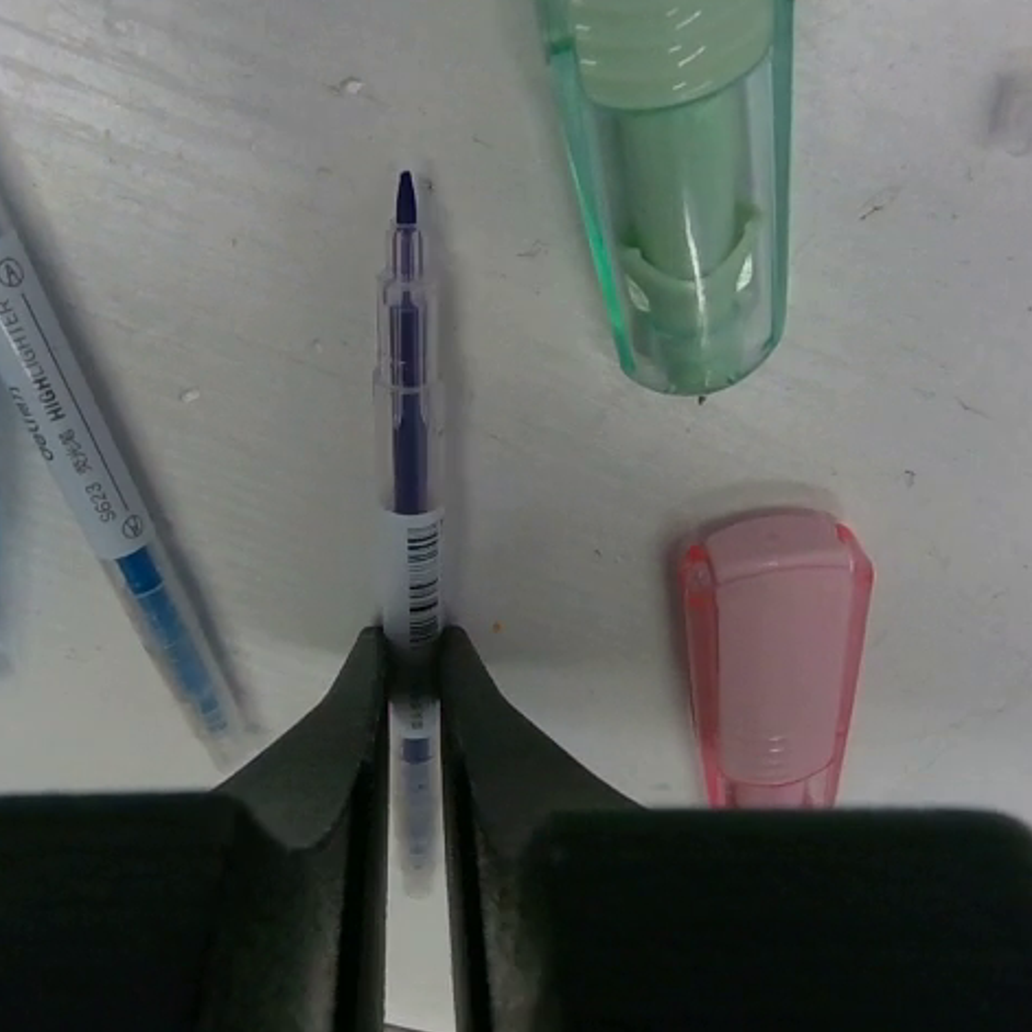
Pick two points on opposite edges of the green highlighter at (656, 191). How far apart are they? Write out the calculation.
Actual span ≈ 2.4 cm
Edges: (575, 191), (789, 191)
Span in pixels = 789 − 575 = 214 px
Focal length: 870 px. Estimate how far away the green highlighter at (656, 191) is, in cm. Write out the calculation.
Depth = focal length × actual span / span in pixels = 870 × 2.4 / 214 = 9.8 cm
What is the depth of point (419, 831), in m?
0.172
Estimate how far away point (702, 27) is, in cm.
8.3
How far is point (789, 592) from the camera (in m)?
0.125
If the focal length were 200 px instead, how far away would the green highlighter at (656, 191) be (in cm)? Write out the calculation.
Depth = focal length × actual span / span in pixels = 200 × 2.4 / 214 = 2.2 cm
